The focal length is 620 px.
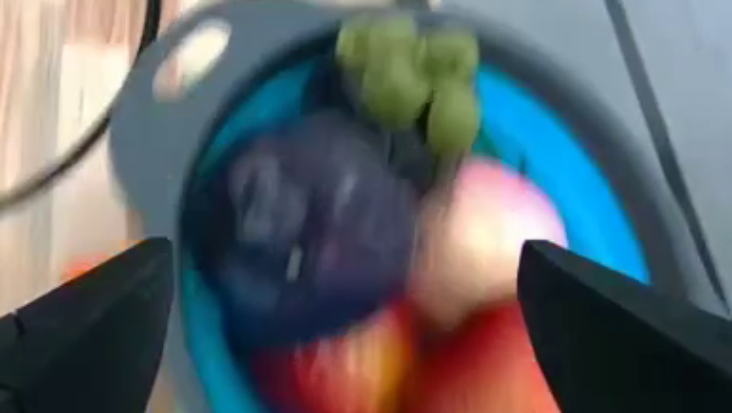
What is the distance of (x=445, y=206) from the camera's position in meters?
0.218

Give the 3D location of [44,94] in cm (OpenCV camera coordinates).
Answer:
(-20.8, -7.2, 37.4)

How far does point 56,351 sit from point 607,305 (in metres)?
0.068

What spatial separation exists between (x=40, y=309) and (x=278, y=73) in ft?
0.471

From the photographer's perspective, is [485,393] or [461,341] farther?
[461,341]

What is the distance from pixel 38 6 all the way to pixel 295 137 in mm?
312

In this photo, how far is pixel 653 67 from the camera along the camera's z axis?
215.6 cm

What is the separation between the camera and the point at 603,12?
7.015 feet

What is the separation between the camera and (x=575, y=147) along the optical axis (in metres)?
0.266

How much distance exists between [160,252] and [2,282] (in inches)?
11.54

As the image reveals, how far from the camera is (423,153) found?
197 mm

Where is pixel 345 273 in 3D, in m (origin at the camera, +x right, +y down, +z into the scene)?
(-0.006, 0.018, 0.174)

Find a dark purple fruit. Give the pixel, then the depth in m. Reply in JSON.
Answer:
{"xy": [301, 225], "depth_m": 0.171}

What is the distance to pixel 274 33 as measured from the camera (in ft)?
0.657

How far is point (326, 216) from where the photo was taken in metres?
0.172

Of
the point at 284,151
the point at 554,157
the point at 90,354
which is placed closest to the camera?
the point at 90,354

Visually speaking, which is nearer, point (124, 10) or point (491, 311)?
point (491, 311)

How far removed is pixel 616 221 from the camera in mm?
265
